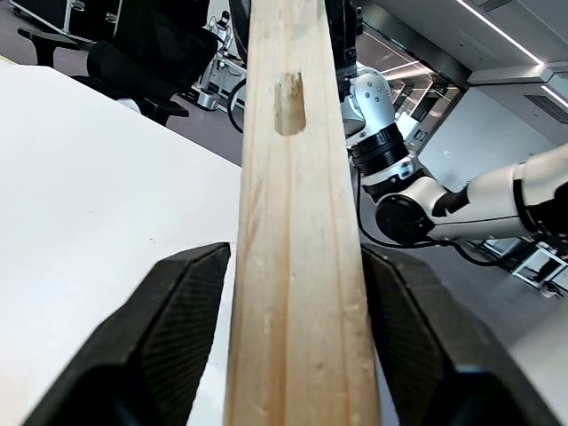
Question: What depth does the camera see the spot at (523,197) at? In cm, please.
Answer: approx. 23.6 cm

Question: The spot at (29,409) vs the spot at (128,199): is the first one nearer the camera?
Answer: yes

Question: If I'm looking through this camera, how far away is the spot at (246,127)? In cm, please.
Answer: approx. 10.7 cm

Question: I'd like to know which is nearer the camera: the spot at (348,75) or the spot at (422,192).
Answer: the spot at (348,75)

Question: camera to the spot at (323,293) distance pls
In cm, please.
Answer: approx. 8.0 cm

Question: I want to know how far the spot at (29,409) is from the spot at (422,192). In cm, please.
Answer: approx. 38.2 cm

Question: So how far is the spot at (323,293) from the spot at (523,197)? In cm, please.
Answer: approx. 25.5 cm

